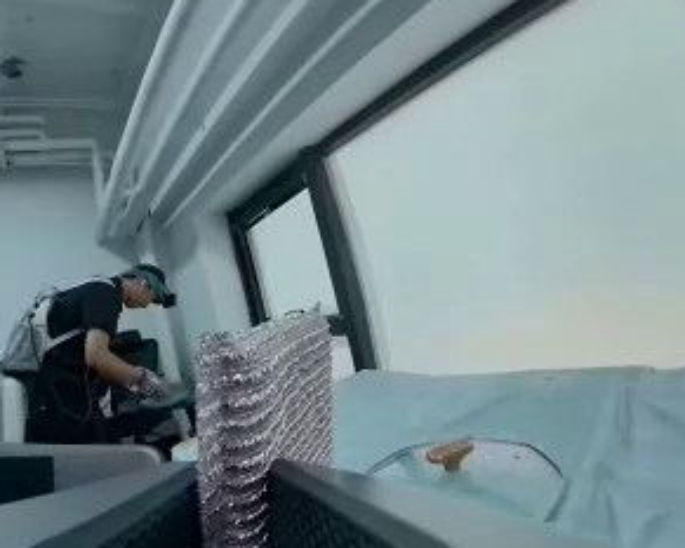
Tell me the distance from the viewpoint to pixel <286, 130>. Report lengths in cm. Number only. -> 151
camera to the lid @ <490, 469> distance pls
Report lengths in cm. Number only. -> 52
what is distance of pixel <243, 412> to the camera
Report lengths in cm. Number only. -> 8
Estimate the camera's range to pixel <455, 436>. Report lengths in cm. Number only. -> 66
